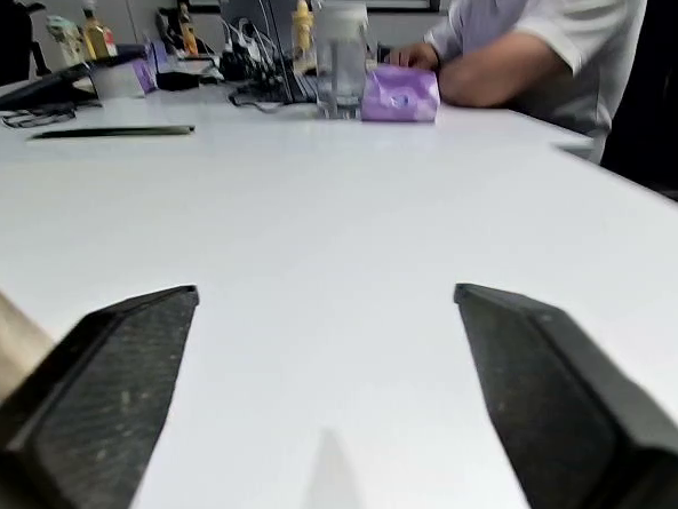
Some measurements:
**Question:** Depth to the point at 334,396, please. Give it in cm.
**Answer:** 15.0 centimeters

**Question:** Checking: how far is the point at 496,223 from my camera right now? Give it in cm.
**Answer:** 29.8 centimeters

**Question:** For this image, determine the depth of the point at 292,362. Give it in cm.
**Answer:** 16.5 centimeters

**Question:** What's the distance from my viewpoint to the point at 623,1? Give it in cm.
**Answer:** 60.8 centimeters

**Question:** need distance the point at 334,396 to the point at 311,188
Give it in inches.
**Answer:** 9.5 inches

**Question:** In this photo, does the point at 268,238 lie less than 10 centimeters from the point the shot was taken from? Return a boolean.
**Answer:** false

